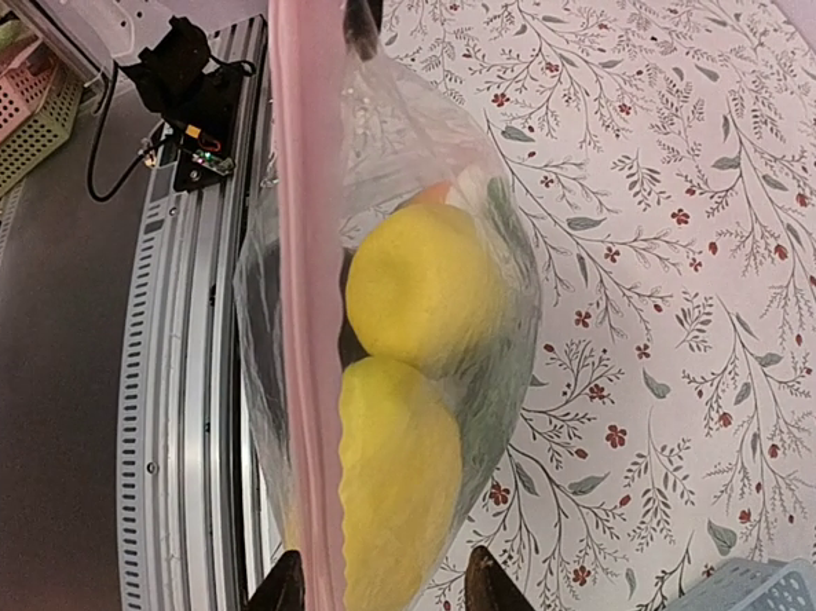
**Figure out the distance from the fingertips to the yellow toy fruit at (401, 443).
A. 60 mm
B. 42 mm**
A

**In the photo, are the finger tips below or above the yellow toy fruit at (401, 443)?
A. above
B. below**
B

